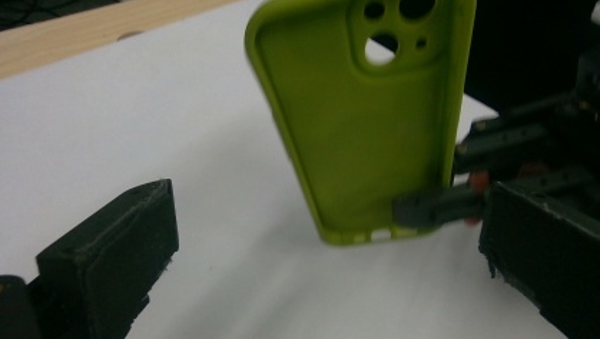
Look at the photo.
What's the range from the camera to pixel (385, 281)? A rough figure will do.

9 inches.

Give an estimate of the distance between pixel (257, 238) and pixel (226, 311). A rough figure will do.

2 inches.

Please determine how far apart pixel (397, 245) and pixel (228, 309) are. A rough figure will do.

6 inches.

